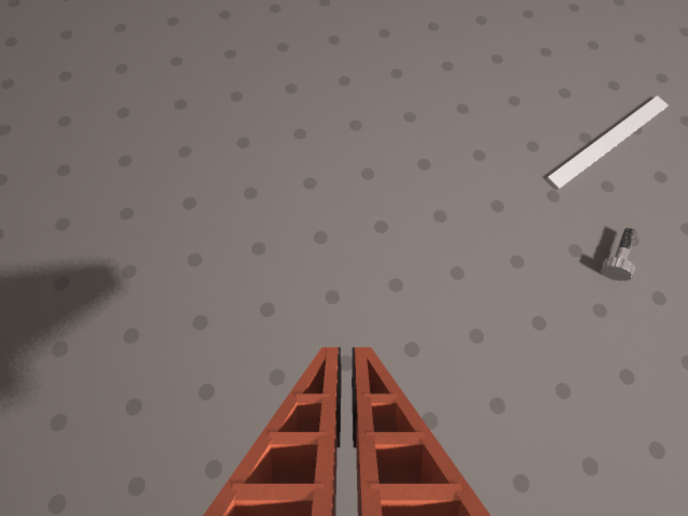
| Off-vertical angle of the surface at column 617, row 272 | 2 degrees |
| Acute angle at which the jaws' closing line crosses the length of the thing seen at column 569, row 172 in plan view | 37 degrees |
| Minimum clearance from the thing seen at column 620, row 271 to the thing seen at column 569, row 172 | 0.051m |
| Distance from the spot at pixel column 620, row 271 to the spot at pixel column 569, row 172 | 0.084m |
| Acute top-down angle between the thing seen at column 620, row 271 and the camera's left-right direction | 61 degrees |
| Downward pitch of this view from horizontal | 71 degrees |
